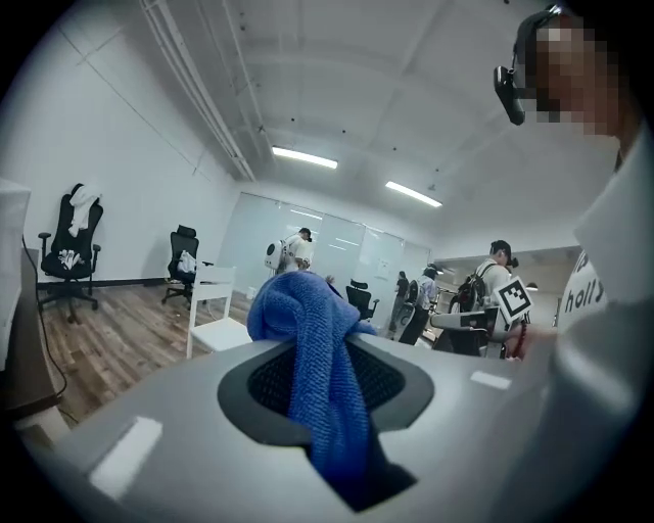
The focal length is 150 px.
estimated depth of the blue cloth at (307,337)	7 cm
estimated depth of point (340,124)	238 cm
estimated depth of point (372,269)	361 cm
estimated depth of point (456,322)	21 cm
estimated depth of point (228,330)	93 cm
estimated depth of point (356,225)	364 cm
